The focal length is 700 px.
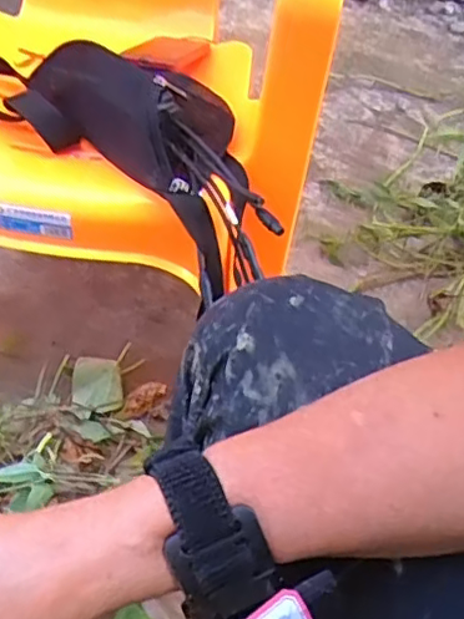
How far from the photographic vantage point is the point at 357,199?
118.2 cm

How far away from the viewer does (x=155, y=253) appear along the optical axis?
27.21 inches

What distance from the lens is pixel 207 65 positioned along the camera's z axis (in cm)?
89.0

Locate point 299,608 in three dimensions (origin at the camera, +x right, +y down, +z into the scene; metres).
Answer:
(0.028, 0.122, 0.278)

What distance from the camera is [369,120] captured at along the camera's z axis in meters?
1.354

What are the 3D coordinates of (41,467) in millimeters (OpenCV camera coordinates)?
(-195, 163, 702)

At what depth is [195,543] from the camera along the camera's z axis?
0.798ft

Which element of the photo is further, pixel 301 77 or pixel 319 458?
pixel 301 77

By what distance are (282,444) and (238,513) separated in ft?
0.108

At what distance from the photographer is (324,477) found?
0.847 ft

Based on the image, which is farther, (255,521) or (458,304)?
(458,304)

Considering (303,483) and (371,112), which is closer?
(303,483)

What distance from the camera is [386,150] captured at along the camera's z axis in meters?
1.299

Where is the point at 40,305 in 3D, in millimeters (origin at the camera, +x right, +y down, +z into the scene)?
(-278, -5, 1005)

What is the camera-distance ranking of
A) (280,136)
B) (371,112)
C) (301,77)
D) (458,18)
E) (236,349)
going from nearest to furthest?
1. (236,349)
2. (301,77)
3. (280,136)
4. (371,112)
5. (458,18)

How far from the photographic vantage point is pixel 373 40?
61.78 inches

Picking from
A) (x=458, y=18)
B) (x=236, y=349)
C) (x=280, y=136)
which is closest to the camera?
(x=236, y=349)

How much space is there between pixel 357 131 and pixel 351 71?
204 mm

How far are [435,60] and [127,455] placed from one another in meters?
1.082

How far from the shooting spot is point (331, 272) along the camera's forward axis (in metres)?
1.102

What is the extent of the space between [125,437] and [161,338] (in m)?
0.180

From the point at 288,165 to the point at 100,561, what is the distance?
65.8 centimetres

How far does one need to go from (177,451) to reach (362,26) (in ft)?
5.029
